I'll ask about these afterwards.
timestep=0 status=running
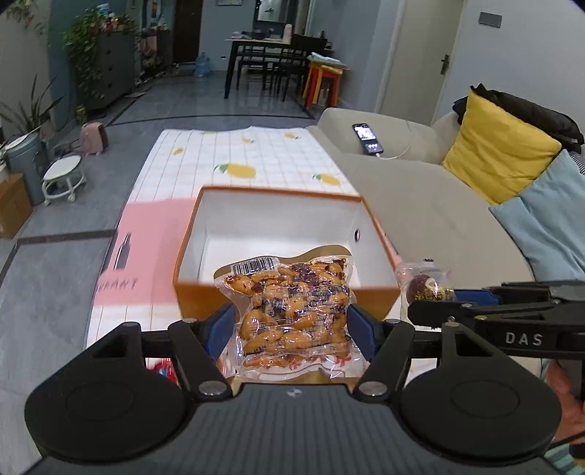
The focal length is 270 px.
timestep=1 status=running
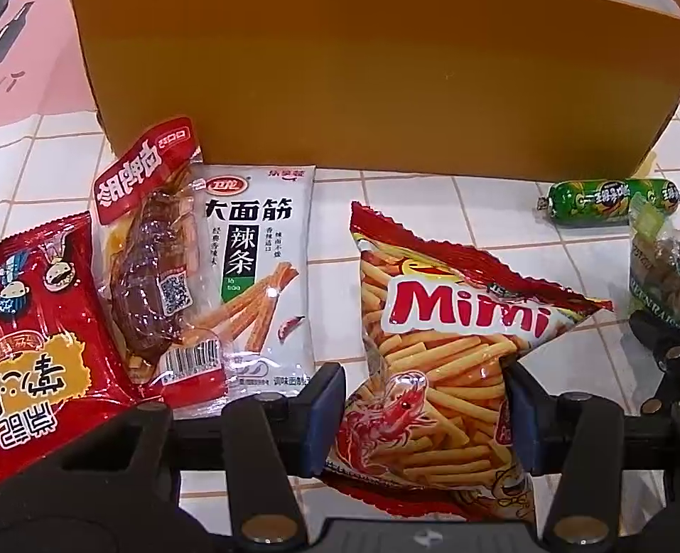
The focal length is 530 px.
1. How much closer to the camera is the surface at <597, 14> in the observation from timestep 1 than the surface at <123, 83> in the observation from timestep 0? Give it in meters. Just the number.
2.25
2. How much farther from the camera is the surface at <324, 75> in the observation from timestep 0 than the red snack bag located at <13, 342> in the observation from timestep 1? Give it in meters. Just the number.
2.13
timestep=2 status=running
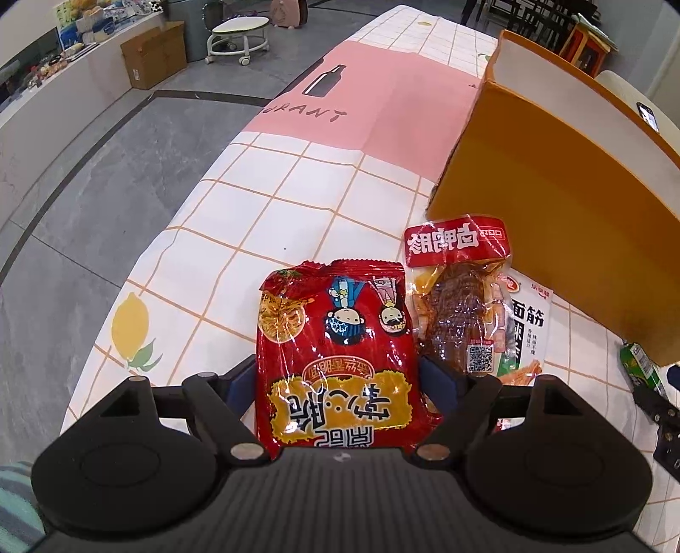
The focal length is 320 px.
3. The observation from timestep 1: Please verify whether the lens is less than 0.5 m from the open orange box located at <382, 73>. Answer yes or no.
Yes
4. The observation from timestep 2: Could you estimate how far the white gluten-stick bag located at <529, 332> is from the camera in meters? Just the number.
0.17
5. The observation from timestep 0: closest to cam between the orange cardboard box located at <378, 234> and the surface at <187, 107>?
orange cardboard box located at <378, 234>
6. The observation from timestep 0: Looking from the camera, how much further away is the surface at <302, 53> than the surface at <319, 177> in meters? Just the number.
1.92
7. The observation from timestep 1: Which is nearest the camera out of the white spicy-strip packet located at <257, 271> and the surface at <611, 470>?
surface at <611, 470>
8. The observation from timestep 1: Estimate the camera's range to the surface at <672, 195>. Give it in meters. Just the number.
0.25
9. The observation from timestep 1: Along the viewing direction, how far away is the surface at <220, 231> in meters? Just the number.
0.23
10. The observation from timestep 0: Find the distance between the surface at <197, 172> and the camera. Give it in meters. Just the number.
0.68
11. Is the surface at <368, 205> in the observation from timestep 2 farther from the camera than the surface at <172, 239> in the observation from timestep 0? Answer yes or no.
No
